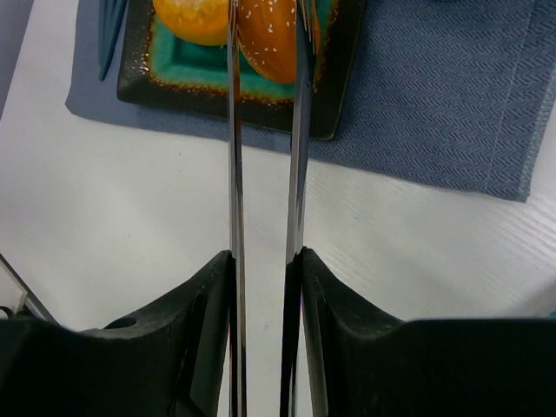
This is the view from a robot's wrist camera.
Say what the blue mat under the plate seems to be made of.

Woven fabric

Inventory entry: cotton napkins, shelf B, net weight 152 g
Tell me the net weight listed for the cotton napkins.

152 g

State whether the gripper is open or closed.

The gripper is partly open, with a gap between its two fingers.

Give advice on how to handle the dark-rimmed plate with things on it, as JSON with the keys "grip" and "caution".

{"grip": "hold it by the rim", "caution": "keep it level so the items on it don't roll off"}

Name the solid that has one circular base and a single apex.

A cone

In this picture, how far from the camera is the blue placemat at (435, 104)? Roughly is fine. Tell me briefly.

The distance from the camera to the blue placemat at (435, 104) is 0.20 m.

